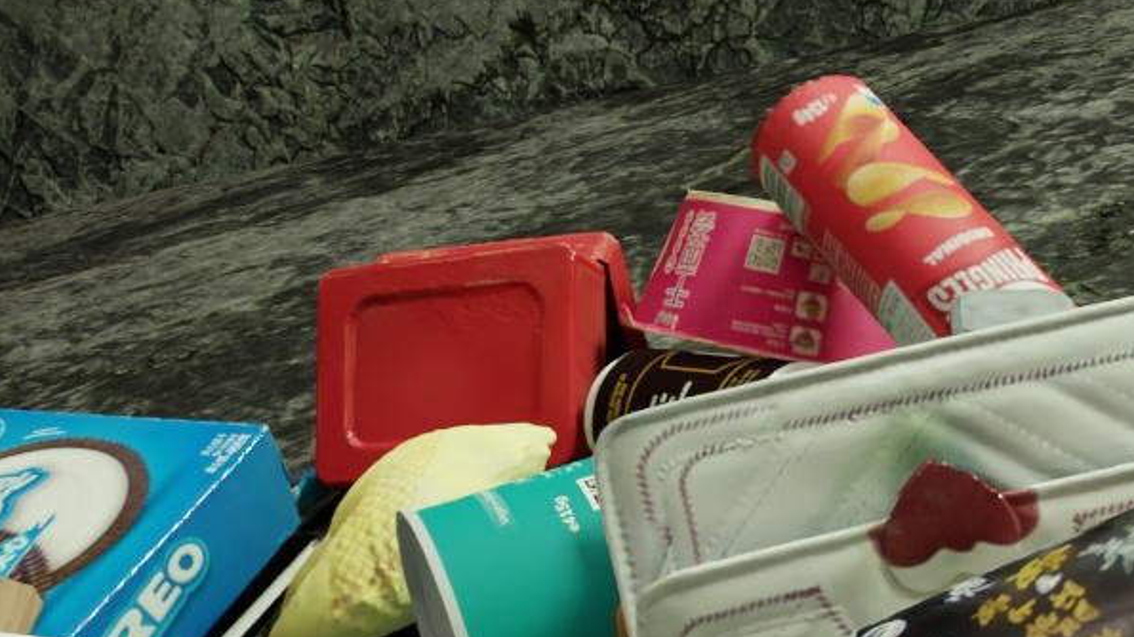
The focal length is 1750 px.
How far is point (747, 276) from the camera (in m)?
0.88
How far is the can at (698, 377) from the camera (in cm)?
84.7
